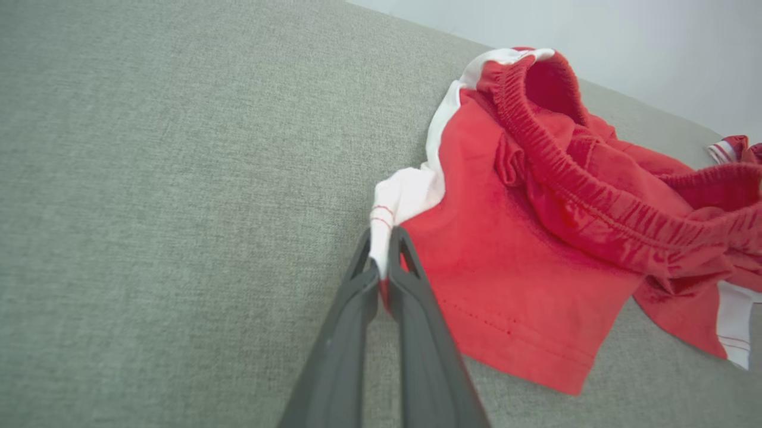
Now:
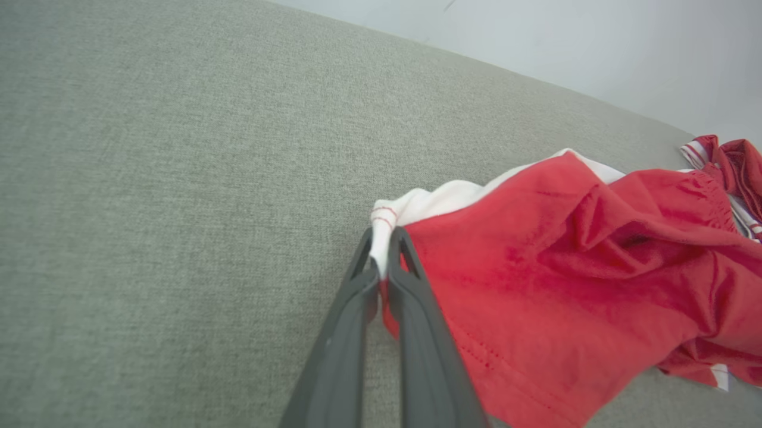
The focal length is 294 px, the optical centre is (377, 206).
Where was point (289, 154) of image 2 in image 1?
[333, 140]
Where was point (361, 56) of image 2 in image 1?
[395, 46]
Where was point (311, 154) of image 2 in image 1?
[353, 140]
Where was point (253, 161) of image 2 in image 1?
[301, 146]
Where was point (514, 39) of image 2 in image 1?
[542, 31]
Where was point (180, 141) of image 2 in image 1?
[234, 124]
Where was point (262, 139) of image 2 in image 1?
[308, 125]
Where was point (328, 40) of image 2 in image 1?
[364, 30]
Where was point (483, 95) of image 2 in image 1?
hidden
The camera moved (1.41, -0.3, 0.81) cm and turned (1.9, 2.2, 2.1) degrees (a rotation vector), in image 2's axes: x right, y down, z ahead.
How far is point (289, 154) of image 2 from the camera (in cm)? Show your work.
Match in image 1: (333, 140)
Lens distortion: small
With the camera's turn undone = (333, 140) rotated by (-1.9, -2.2, -2.1) degrees = (320, 152)
Parallax in x = 320 - 289 = 31 px
Pixels from centre = 320 - 377 = -57 px
Depth = (focal length × move right - pixels from centre × move ahead) / parallax = (294 × 1.41 - (-57) × 0.81) / 31 = (414.54 - (-46.17)) / 31 = 460.71 / 31 = 14.9 cm
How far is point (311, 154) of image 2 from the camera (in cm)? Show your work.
Match in image 1: (353, 140)
Lens distortion: small
With the camera's turn undone = (353, 140) rotated by (-1.9, -2.2, -2.1) degrees = (340, 151)
Parallax in x = 340 - 311 = 29 px
Pixels from centre = 340 - 377 = -37 px
Depth = (focal length × move right - pixels from centre × move ahead) / parallax = (294 × 1.41 - (-37) × 0.81) / 29 = (414.54 - (-29.97)) / 29 = 444.51 / 29 = 15.3 cm
